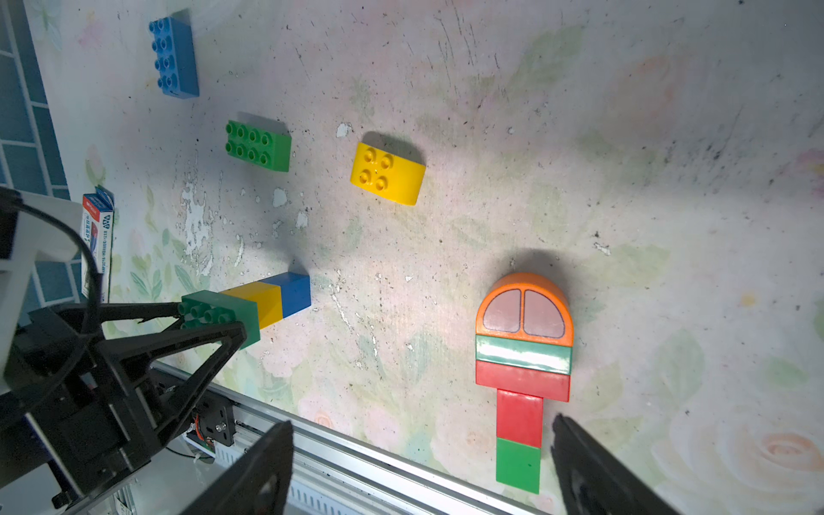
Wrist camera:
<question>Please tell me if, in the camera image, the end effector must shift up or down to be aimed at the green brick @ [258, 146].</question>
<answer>To point straight at the green brick @ [258, 146], the robot's hand shifts in its camera picture up.</answer>
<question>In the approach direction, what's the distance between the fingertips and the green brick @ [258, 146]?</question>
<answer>Moving straight along its axis, the tool tip reaches the level of the green brick @ [258, 146] after 0.233 m.</answer>
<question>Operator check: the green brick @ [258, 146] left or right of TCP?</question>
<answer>Horizontally, the green brick @ [258, 146] is offset from the gripper to the left.</answer>
